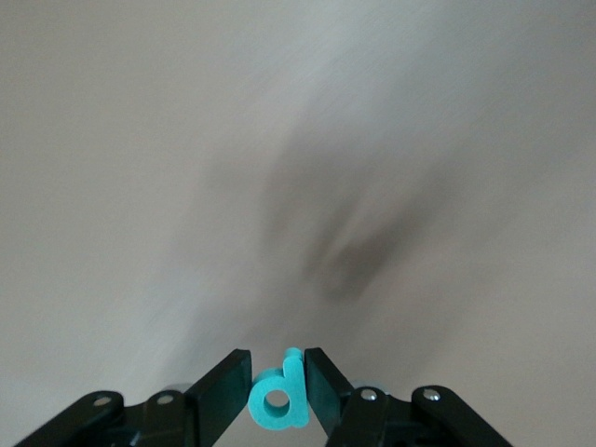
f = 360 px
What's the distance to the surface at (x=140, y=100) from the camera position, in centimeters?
The camera is 17.9 cm from the surface at (x=140, y=100).
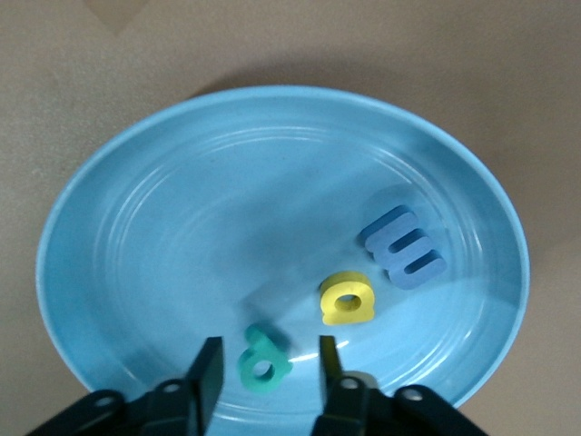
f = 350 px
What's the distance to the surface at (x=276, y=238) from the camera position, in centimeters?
The camera is 14.9 cm from the surface at (x=276, y=238).
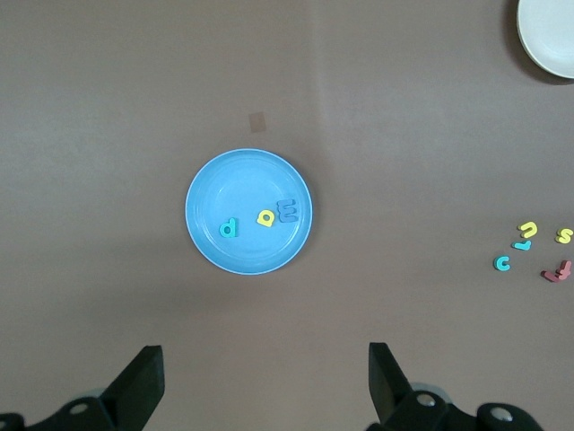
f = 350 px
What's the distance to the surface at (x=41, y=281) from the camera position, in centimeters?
The camera is 57.8 cm from the surface at (x=41, y=281).
